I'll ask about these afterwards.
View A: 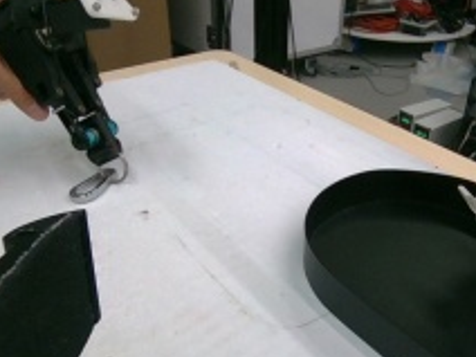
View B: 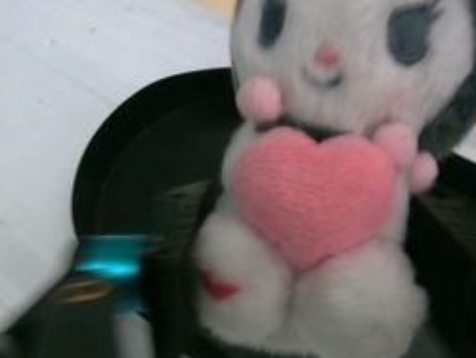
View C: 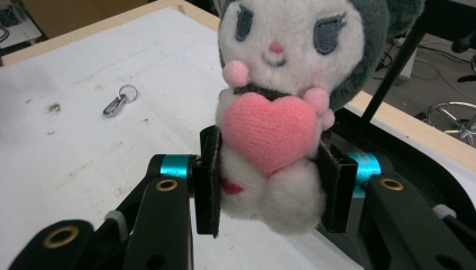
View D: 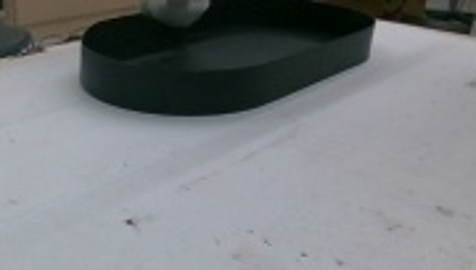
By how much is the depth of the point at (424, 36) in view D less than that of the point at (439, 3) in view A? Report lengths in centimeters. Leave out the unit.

234.7

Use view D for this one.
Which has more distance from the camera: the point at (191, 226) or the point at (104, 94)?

point at (104, 94)

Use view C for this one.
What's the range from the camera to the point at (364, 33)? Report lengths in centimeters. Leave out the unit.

7.7

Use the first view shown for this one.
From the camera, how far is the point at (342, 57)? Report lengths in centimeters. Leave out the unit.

287.6

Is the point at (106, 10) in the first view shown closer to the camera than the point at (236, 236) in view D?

Nope.

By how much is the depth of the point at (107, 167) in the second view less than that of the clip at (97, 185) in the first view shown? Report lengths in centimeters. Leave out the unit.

16.8

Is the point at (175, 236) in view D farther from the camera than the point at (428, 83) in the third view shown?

Nope.

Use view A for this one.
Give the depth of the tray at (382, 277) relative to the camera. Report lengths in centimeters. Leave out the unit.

31.2

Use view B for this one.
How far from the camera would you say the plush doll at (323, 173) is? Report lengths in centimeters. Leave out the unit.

7.7

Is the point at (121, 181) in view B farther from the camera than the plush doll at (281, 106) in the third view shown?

Yep.

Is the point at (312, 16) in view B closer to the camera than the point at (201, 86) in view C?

Yep.

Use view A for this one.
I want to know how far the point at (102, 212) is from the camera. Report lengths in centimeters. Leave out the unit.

39.1

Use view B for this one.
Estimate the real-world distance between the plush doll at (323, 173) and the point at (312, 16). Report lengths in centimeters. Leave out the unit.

3.1

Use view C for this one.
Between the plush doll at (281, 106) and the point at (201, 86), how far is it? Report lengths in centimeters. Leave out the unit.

35.2

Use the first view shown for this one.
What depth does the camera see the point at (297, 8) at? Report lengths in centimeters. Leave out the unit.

245.4

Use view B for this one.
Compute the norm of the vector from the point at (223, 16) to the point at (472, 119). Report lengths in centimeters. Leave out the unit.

26.6

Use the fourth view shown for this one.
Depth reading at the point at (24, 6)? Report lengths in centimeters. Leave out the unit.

280.5

